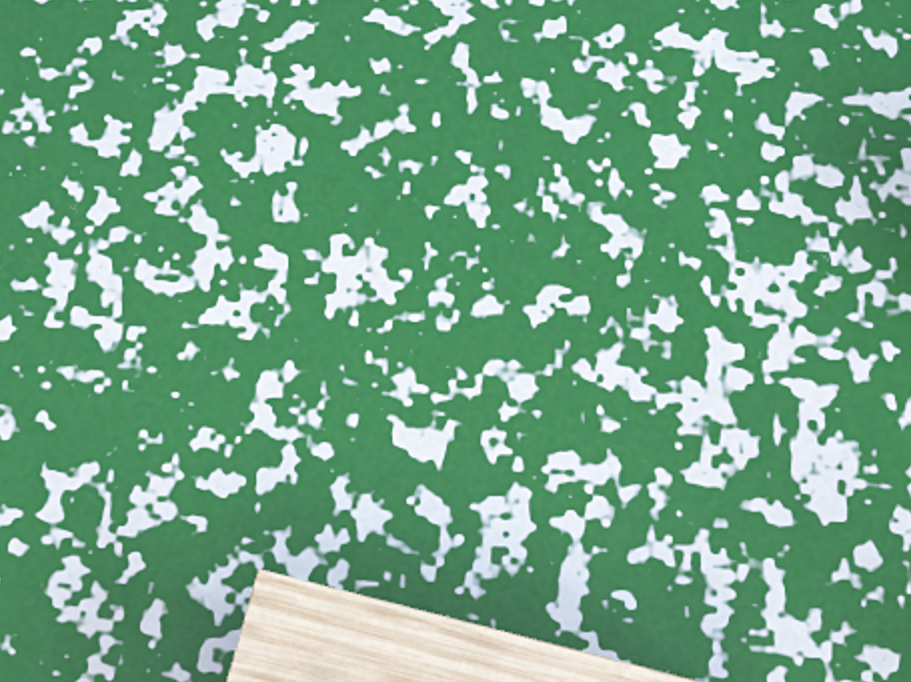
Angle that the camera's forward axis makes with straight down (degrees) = 20
